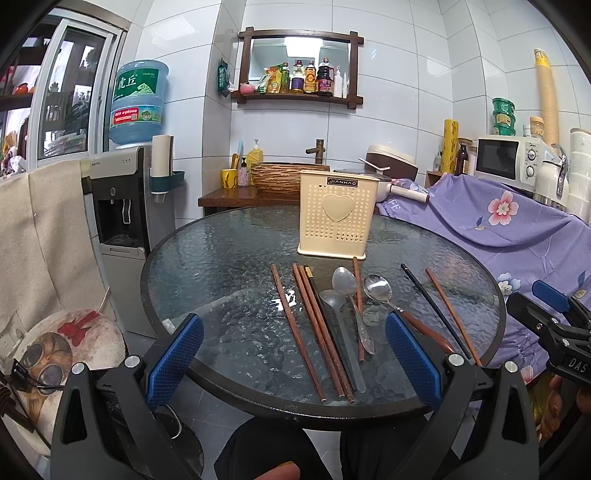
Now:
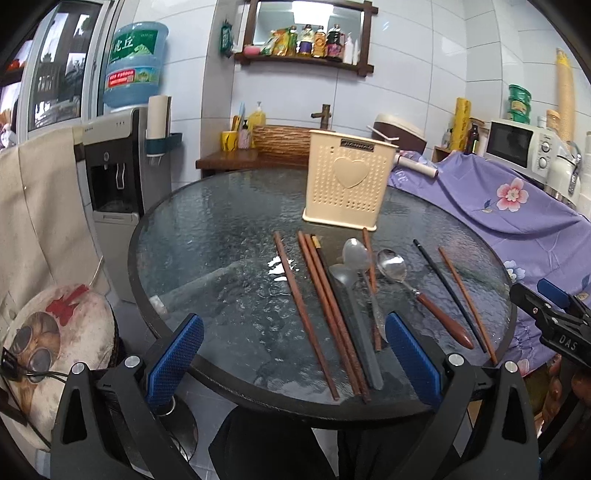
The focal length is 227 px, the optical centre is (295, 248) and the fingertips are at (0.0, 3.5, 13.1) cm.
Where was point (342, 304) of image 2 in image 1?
[330, 323]
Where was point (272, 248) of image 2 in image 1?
[270, 279]
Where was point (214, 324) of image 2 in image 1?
[218, 341]
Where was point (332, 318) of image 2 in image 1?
[321, 334]
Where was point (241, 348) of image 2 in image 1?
[242, 360]
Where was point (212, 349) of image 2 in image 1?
[217, 361]
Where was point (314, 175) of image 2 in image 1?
[305, 212]
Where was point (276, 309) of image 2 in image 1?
[272, 330]
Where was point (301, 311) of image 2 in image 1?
[294, 329]
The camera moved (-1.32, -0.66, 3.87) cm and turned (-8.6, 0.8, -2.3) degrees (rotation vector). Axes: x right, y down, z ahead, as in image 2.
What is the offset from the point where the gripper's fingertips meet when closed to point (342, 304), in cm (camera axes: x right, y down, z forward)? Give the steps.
Match in image 1: (330, 323)
Lens distortion: small
Corrected for the turn = (330, 323) rotated by (8.6, -0.8, 2.3) degrees = (323, 288)
Parallax in x = 323 - 342 = -19 px
Pixels from centre = 323 - 295 = 28 px
Depth = (focal length * move right - pixels from centre * move ahead) / parallax = (227 * (-1.32) - 28 * 3.87) / (-19) = (-299.64 - 108.36) / (-19) = -408 / (-19) = 21.5 cm
Right of the camera: about 4.6 cm
Down from the camera: about 5.5 cm
From the fingertips = (right, down, depth) - fingertips = (4.6, 5.5, 21.5) - (0.0, 3.5, 13.1) = (4.6, 2.0, 8.4) cm
Between the fingers? no
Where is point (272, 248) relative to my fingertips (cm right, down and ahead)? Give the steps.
Match in image 1: (270, 279)
Lens distortion: small
Corrected for the turn = (270, 279) rotated by (8.6, -0.8, 2.3) degrees = (266, 244)
Parallax in x = 266 - 272 = -6 px, too small to triangulate
Depth: about 31.1 cm
Right of the camera = (x - centre x) * depth / focal length = (272 - 295) * 31.1 / 227 = -3.2 cm
Down from the camera = (y - centre y) * depth / focal length = (248 - 248) * 31.1 / 227 = 0.0 cm
From the fingertips = (right, down, depth) - fingertips = (-3.2, 0.0, 31.1) - (0.0, 3.5, 13.1) = (-3.2, -3.5, 18.0) cm
Between the fingers? no
